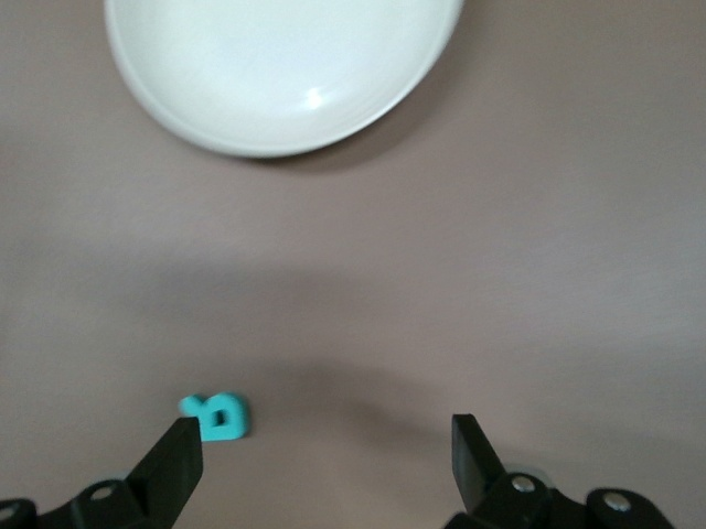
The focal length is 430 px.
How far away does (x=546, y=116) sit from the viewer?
235 millimetres

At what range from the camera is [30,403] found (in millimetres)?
263

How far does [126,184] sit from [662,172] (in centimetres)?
30.9

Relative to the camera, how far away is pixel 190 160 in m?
0.26

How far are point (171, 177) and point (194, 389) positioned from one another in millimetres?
129

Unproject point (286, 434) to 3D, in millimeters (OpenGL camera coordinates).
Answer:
(-39, -96, -243)

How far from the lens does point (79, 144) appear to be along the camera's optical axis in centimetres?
26.9

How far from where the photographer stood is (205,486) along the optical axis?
24.7 centimetres

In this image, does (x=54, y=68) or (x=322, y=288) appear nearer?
(x=322, y=288)

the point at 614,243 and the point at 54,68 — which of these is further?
the point at 54,68

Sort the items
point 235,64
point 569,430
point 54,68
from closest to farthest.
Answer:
point 569,430, point 235,64, point 54,68

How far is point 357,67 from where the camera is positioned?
241 mm

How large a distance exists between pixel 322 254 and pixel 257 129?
3.13 inches

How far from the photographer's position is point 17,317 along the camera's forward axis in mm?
268

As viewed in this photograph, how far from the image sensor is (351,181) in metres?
0.25

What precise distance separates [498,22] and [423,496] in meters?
0.27

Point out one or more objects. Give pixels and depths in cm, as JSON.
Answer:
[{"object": "cream plate", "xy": [281, 66], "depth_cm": 25.0}]

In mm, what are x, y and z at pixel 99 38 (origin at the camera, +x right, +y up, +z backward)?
(-164, 147, -272)
